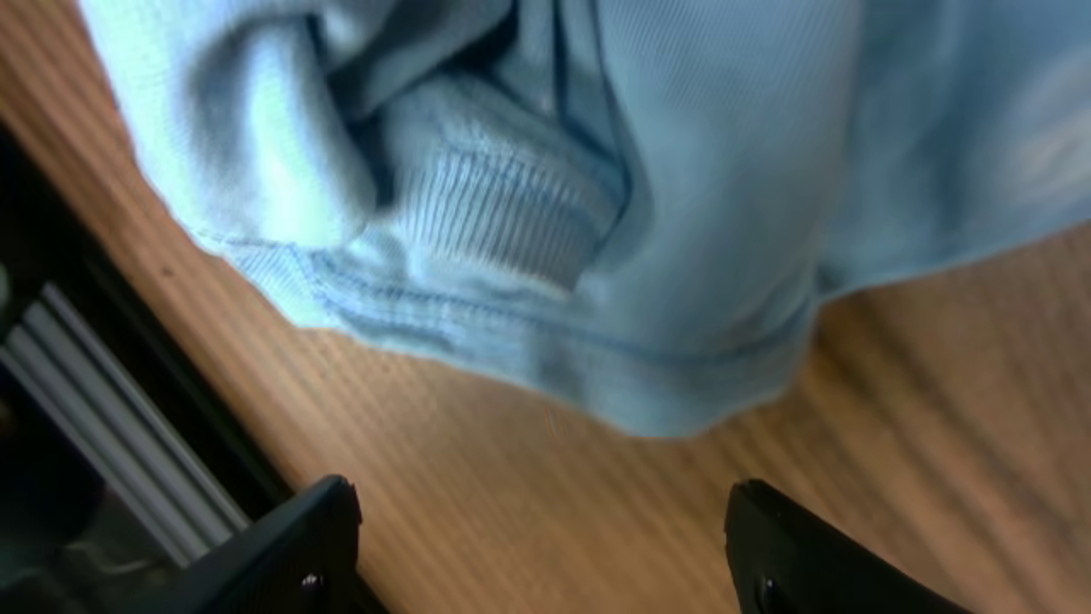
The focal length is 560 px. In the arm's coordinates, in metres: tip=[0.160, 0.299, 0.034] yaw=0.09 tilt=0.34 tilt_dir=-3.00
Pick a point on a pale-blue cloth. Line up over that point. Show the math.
Pale-blue cloth: pixel (563, 193)
Where the gripper would land: (594, 392)
Offset right in the picture ~ -0.003 m
Offset up in the picture ~ 0.049 m
Picture right, in the arm's axes = (cos(yaw), sin(yaw)) = (cos(0.09), sin(0.09)) = (0.996, 0.090)
Picture up, in the arm's axes = (-sin(yaw), cos(yaw)) = (-0.090, 0.996)
Move = offset right * picture right + offset up * picture up = -0.003 * (0.996, 0.090) + 0.049 * (-0.090, 0.996) = (-0.007, 0.049) m
Target = tip + move = (0.160, 0.299) + (-0.007, 0.049) = (0.153, 0.348) m
Distance to move = sqrt((-0.007)**2 + 0.049**2) = 0.049 m
Lined up to begin with (within 0.02 m)? 0.049 >= 0.02, so no
